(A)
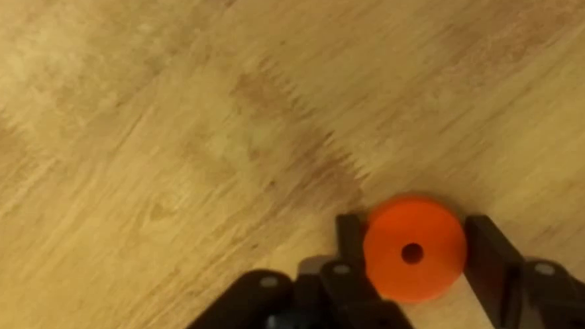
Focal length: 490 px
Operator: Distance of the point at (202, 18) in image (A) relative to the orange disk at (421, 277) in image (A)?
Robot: About 4.4 inches.
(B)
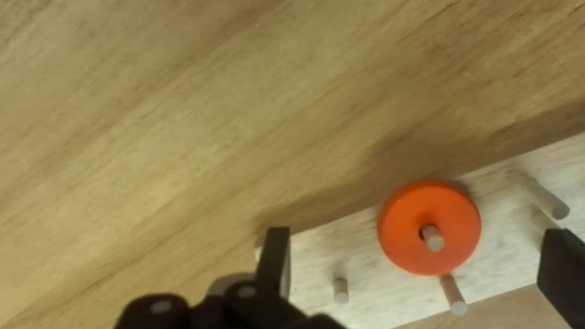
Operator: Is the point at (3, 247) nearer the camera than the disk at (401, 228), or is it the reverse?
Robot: The disk at (401, 228).
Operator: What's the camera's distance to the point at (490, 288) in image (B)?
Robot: About 7.7 inches.
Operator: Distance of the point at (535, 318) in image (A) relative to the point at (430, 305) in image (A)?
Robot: About 3.1 inches.
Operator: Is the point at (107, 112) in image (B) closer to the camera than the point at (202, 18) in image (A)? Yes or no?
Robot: No.
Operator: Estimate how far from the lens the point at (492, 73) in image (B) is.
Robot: About 7.0 inches.
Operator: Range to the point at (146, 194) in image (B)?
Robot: About 8.0 inches.
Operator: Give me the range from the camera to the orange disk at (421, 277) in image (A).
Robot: About 6.3 inches.
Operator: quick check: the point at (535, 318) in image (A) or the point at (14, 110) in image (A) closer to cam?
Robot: The point at (535, 318) in image (A).
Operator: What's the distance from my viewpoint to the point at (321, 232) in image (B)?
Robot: About 7.6 inches.
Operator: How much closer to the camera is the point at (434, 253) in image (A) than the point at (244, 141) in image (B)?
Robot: 1.3 inches.
